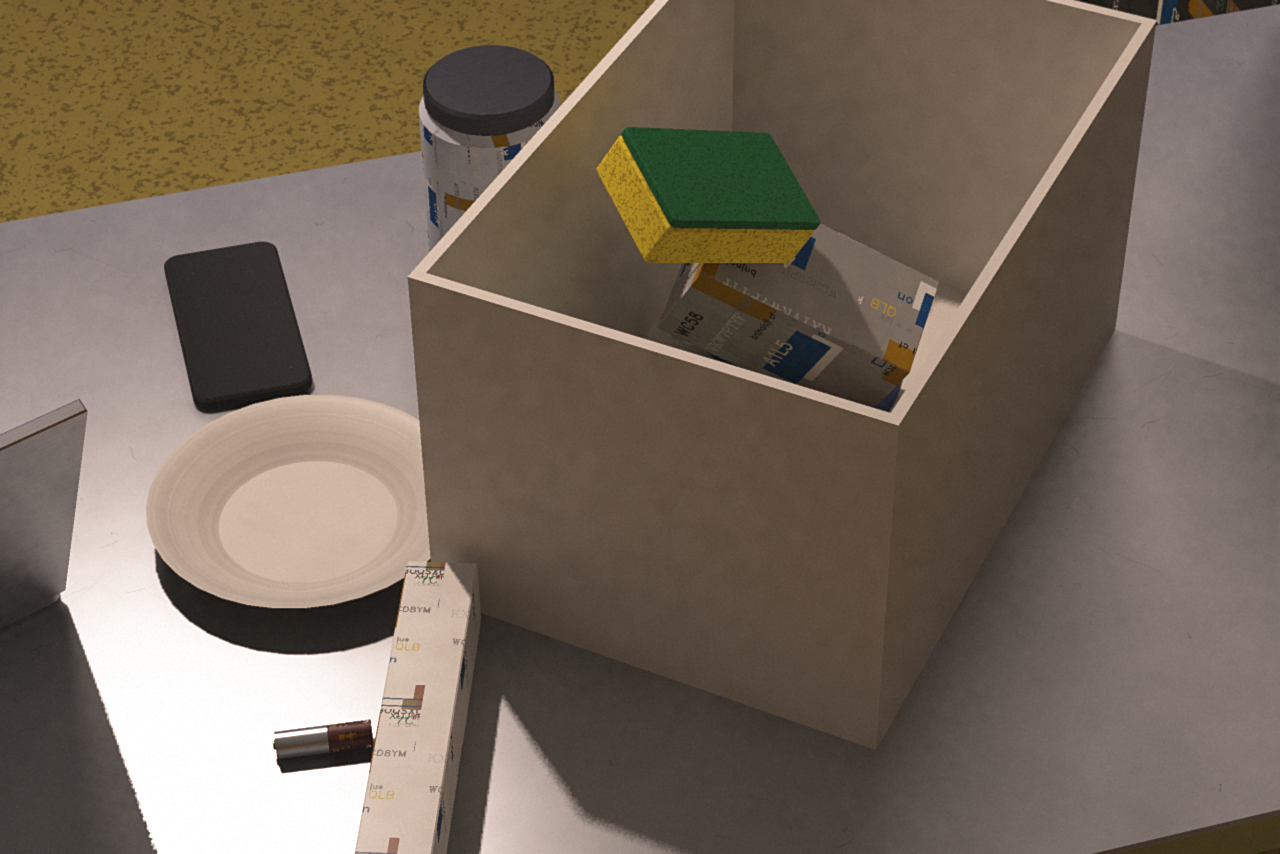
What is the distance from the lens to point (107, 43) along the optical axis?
309.9 cm

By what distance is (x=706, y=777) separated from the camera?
139.8 cm

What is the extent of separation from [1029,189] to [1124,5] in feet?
4.369

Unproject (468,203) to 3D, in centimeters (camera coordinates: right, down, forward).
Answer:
(-10.3, -13.4, 165.0)

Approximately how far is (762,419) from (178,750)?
0.358 m

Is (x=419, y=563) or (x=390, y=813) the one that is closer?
(x=390, y=813)

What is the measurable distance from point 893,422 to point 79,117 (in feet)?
6.221

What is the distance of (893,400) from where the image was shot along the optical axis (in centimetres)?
160.9

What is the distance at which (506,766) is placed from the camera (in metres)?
1.405

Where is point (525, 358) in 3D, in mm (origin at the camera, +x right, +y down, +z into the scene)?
(-56, -34, 1353)

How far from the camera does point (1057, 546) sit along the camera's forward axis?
152.5 cm

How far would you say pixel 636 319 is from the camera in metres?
1.643

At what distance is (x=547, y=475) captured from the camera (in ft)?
4.585

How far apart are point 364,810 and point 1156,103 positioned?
0.818 metres

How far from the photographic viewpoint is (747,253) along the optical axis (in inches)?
57.03

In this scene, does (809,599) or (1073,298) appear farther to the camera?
(1073,298)

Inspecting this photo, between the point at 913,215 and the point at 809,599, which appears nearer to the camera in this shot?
the point at 809,599
